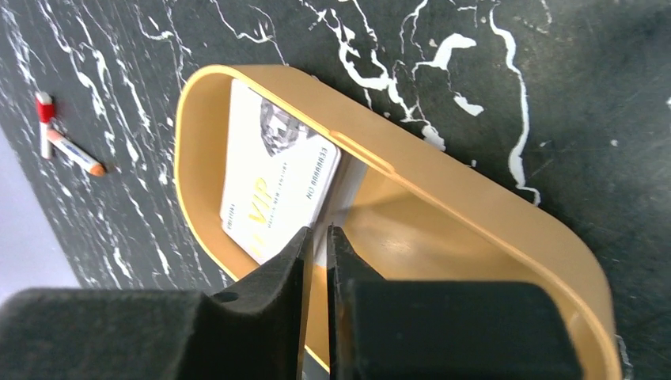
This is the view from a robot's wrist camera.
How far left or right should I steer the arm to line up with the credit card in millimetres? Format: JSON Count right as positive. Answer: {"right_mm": -15}
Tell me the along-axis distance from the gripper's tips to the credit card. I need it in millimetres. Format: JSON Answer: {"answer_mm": 23}
